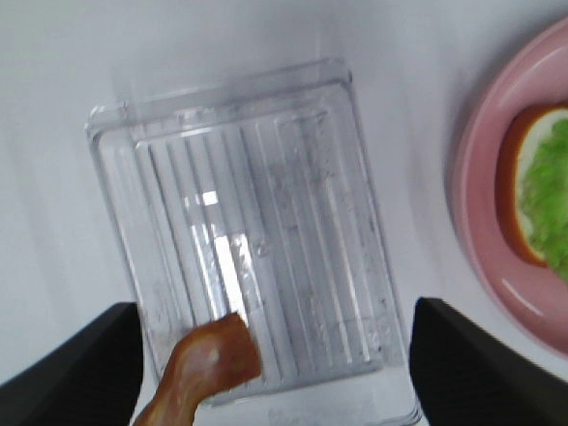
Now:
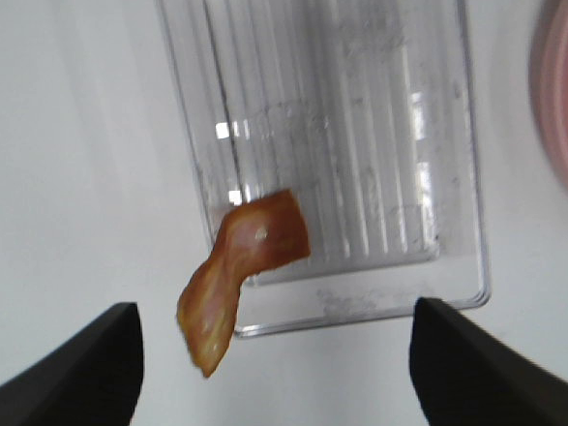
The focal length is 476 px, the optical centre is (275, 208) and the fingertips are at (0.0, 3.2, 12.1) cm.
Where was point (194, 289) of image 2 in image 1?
out of view
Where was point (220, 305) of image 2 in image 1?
out of view
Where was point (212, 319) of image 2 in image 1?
out of view
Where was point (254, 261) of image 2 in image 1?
[207, 384]
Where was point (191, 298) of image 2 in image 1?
out of view
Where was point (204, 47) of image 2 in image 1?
[152, 192]
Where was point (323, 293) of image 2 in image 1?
[273, 414]
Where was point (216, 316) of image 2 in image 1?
out of view
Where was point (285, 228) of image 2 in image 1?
[236, 350]
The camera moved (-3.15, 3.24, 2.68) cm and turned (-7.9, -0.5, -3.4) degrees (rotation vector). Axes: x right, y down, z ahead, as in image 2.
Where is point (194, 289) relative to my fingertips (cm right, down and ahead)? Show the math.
Same point in image 1: out of view, so can't triangulate
Depth by eye ≈ 20.1 cm
Right of the camera = (x - centre x) · depth / focal length = (194 - 275) · 20.1 / 476 = -3.4 cm
Down from the camera = (y - centre y) · depth / focal length = (289 - 208) · 20.1 / 476 = 3.4 cm
From the fingertips = (right, down, depth) - fingertips = (-3.4, 3.4, 20.1) - (0.0, 3.2, 12.1) = (-3.4, 0.2, 8.0) cm
If I closed now, would that point be between the fingertips? no
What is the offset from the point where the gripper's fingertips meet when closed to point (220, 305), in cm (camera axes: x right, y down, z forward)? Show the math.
Same point in image 1: out of view, so can't triangulate
Depth by eye ≈ 21.7 cm
Right of the camera = (x - centre x) · depth / focal length = (220 - 275) · 21.7 / 476 = -2.5 cm
Down from the camera = (y - centre y) · depth / focal length = (305 - 208) · 21.7 / 476 = 4.4 cm
From the fingertips = (right, down, depth) - fingertips = (-2.5, 4.4, 21.7) - (0.0, 3.2, 12.1) = (-2.5, 1.2, 9.6) cm
If I closed now, would that point be between the fingertips? no
